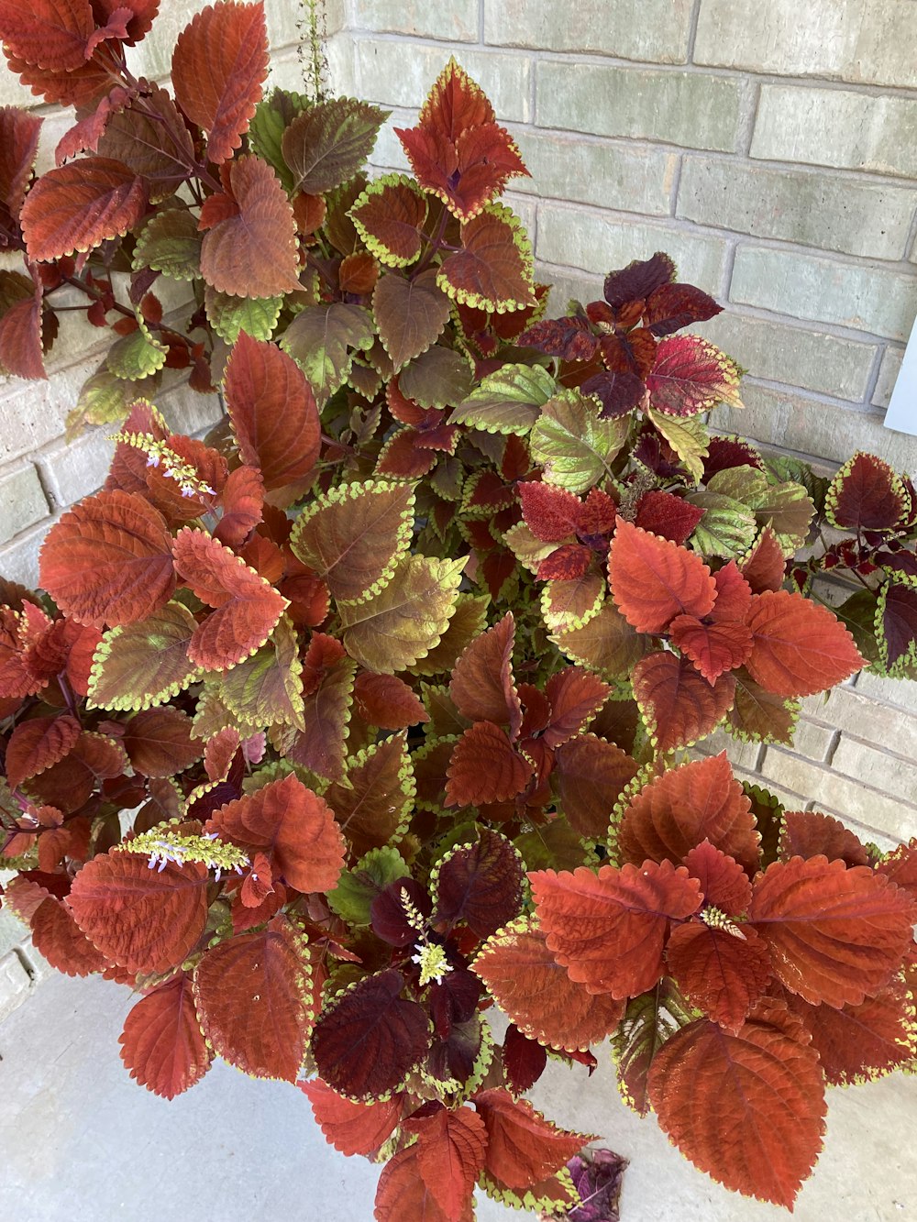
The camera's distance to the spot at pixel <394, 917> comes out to 72.5 centimeters.
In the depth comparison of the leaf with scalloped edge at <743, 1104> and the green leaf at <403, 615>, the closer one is the leaf with scalloped edge.
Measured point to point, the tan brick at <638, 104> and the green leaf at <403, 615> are 57.3 centimeters apart.
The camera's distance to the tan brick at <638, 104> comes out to 104.6 centimeters.
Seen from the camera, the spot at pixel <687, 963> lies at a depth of 60.9 centimeters.
